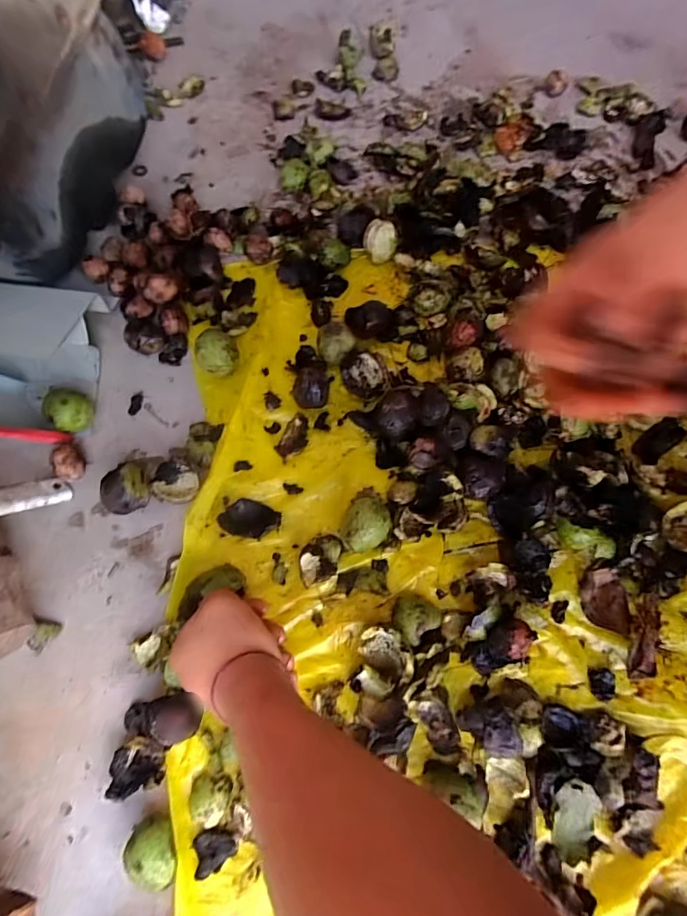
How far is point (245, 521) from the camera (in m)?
0.41
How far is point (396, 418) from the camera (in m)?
0.43
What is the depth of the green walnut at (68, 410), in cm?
43.7
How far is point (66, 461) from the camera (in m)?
0.41
